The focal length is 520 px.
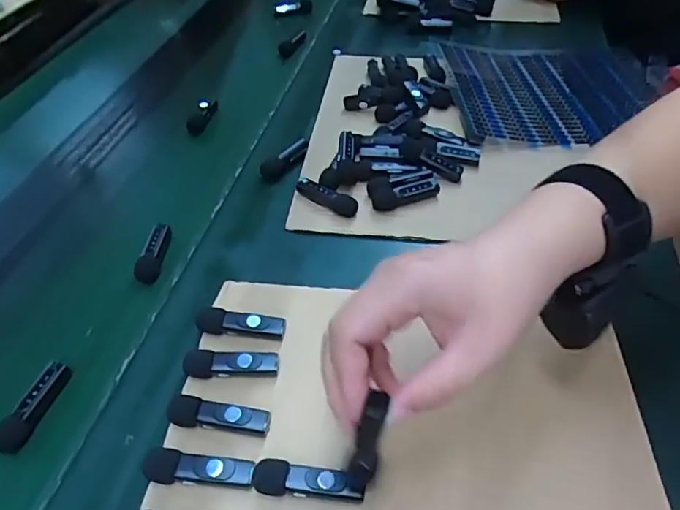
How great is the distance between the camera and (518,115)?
573mm

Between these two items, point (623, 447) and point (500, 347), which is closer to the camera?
point (500, 347)

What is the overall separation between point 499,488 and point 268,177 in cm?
33.5

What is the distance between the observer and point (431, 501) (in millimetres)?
301

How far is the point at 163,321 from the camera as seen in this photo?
1.307ft

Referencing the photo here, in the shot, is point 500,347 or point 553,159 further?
point 553,159

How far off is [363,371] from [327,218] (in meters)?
0.245

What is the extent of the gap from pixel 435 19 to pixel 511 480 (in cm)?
64.4

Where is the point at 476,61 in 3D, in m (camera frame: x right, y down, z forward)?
(0.174, -0.246, 0.657)

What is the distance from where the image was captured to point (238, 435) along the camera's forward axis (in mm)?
326

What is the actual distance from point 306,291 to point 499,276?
187 mm

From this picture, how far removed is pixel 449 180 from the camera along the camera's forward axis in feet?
1.634

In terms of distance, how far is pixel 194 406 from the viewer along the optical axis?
331 millimetres

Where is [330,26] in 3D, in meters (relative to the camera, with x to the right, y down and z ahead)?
(-0.014, -0.334, 0.754)

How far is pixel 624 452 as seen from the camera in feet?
1.049

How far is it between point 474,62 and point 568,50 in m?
0.142

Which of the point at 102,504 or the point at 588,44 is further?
the point at 588,44

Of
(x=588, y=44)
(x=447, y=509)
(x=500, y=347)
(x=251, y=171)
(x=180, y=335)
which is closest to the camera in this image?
(x=500, y=347)

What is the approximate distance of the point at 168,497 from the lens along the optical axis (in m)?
0.300

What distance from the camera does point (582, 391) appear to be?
0.346 m

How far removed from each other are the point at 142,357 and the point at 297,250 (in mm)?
152

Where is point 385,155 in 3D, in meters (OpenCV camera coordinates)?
(0.046, -0.100, 0.518)

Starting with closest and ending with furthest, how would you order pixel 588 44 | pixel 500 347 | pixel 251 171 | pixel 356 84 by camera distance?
pixel 500 347 < pixel 251 171 < pixel 356 84 < pixel 588 44
